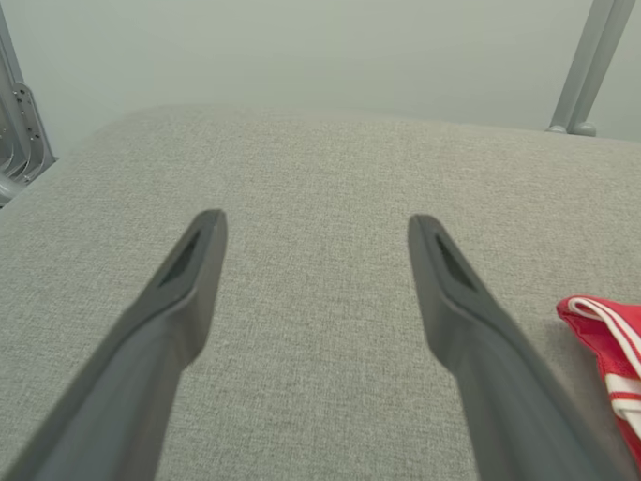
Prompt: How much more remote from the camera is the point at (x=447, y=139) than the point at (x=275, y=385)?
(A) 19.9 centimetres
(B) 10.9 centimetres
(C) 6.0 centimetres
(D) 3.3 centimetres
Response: A

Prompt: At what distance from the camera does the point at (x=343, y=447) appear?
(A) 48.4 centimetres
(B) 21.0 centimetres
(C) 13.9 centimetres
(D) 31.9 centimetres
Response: B

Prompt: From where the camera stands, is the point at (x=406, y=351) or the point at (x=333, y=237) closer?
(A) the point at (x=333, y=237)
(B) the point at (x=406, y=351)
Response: B

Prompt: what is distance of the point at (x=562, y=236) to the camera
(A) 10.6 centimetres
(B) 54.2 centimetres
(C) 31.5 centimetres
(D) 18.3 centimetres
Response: C

